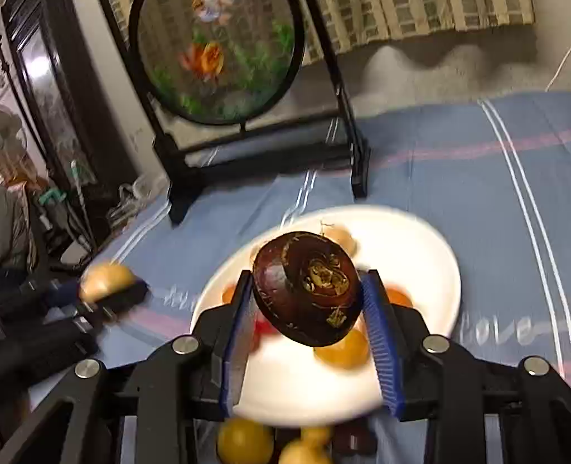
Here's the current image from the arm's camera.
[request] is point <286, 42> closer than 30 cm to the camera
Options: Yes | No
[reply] No
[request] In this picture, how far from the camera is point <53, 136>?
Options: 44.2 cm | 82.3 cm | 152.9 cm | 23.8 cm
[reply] 152.9 cm
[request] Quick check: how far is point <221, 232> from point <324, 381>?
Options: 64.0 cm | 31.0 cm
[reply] 31.0 cm
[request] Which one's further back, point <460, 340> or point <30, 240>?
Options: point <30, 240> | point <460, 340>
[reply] point <30, 240>
